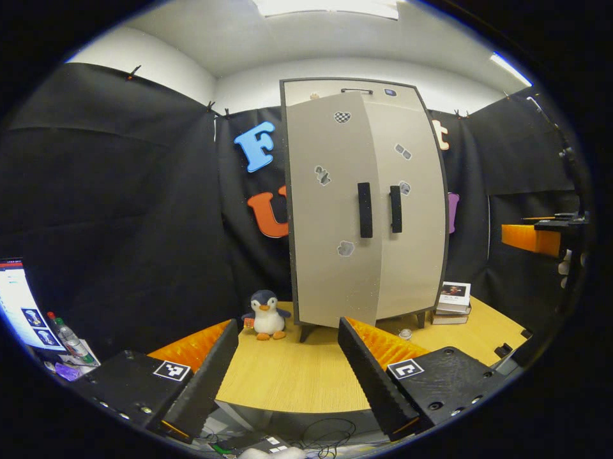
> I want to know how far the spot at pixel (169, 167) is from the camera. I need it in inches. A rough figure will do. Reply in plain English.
Close to 30 inches.
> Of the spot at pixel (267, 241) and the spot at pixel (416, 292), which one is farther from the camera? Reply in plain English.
I'd go with the spot at pixel (267, 241).
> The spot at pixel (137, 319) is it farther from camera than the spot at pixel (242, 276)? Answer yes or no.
No
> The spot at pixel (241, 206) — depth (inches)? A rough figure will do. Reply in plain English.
45 inches from the camera.
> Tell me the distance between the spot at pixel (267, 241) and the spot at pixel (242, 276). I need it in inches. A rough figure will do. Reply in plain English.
approx 12 inches
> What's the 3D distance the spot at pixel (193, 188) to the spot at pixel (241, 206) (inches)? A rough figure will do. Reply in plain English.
approx 12 inches
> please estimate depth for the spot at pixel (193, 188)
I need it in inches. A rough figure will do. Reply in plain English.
Looks like 36 inches.
